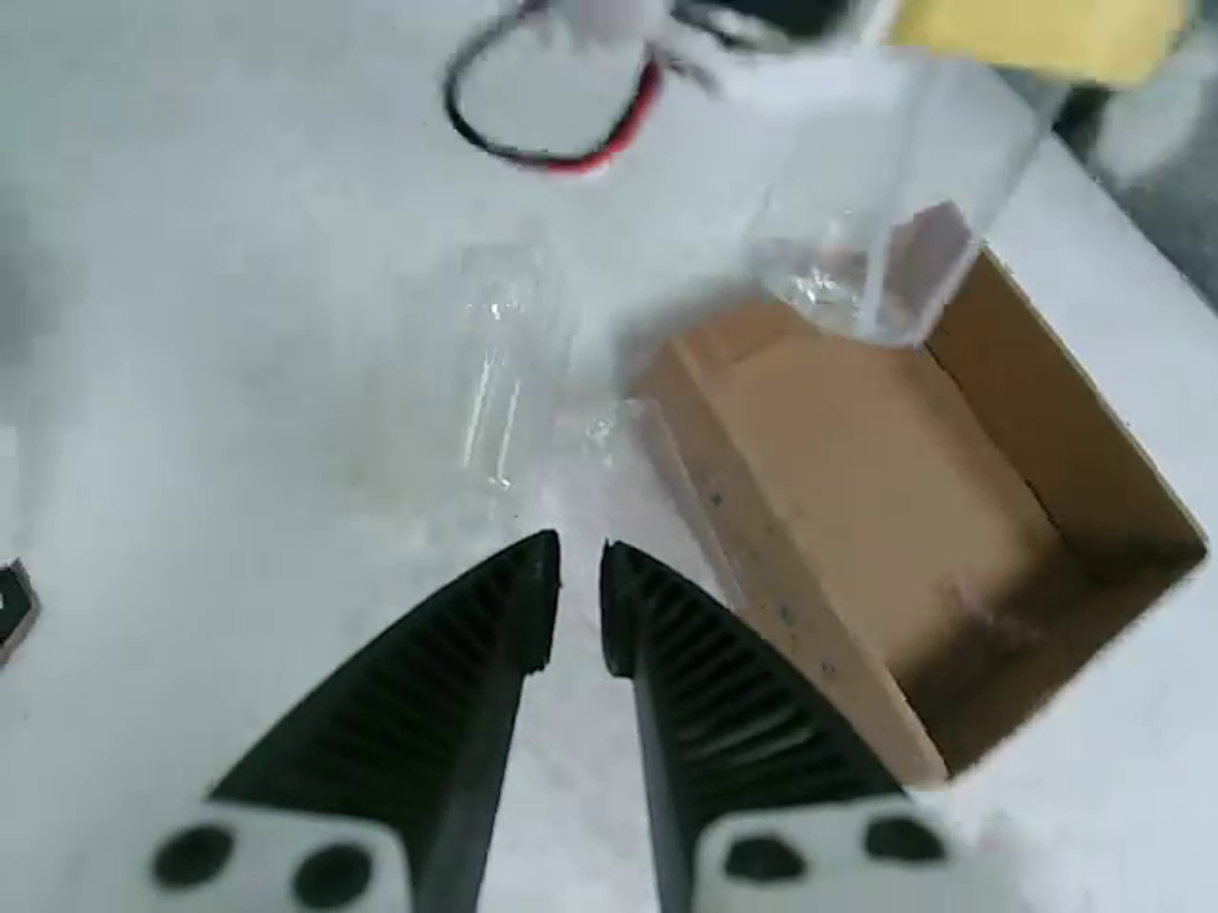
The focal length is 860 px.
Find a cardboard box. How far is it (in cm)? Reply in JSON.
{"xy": [941, 518], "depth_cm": 32.3}
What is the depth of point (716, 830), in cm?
8.0
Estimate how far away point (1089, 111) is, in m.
0.431
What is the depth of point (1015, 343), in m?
0.327
